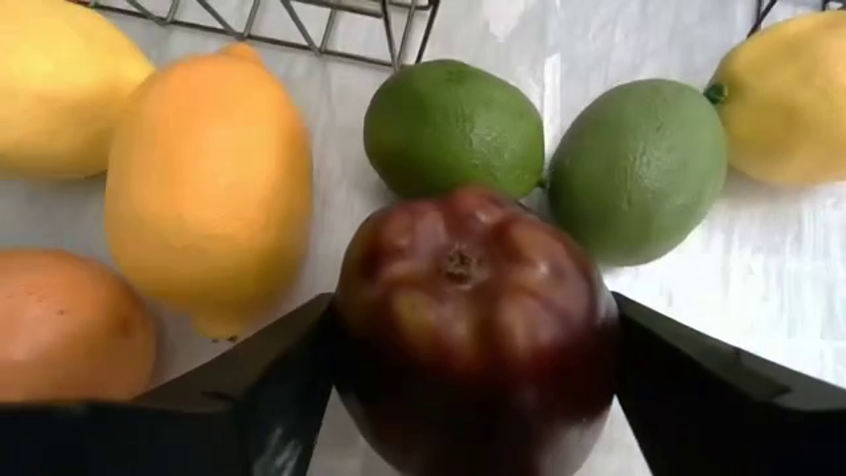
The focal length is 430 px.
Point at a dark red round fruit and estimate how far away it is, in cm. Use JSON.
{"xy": [461, 329], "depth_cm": 7.4}
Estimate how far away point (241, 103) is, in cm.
10.5
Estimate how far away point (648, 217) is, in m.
0.113
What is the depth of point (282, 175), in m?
0.110
